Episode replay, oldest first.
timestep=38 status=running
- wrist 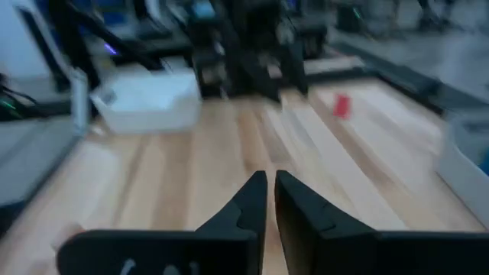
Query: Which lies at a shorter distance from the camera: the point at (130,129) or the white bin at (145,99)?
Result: The point at (130,129)
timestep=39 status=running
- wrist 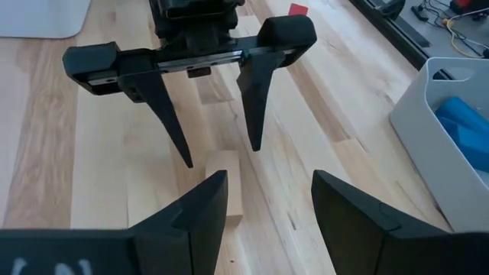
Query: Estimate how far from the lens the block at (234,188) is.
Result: 21 cm
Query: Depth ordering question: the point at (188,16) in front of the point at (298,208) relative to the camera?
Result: Yes
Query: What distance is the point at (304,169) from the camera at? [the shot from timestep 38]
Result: 39 cm
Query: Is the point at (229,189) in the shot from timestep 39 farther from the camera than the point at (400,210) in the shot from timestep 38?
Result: No
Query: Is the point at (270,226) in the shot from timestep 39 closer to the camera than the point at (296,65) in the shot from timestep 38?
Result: Yes
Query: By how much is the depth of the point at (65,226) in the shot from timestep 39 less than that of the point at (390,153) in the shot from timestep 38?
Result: 21 cm
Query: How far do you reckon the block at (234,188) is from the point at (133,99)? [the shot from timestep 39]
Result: 11 cm
